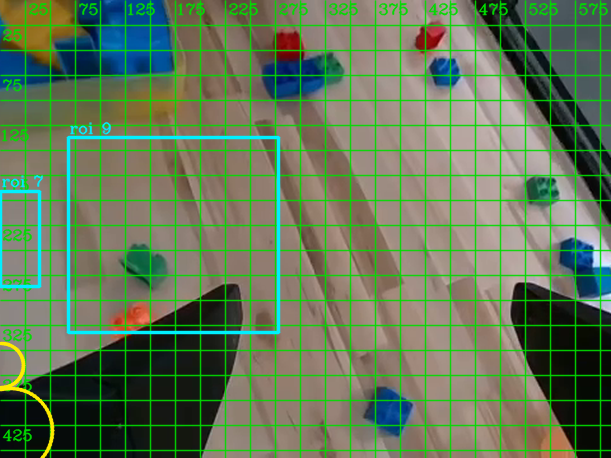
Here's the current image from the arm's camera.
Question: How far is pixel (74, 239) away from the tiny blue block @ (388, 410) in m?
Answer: 0.322

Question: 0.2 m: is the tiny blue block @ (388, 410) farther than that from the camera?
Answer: Yes

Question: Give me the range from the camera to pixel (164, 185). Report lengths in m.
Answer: 0.428

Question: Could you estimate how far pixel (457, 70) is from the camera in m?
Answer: 0.542

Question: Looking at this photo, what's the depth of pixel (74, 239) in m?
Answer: 0.392

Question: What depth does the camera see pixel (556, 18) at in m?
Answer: 2.183

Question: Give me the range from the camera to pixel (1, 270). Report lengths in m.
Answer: 0.372

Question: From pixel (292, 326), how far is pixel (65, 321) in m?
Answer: 0.191

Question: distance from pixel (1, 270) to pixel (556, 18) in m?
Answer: 2.741

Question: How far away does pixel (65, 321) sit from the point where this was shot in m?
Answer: 0.364

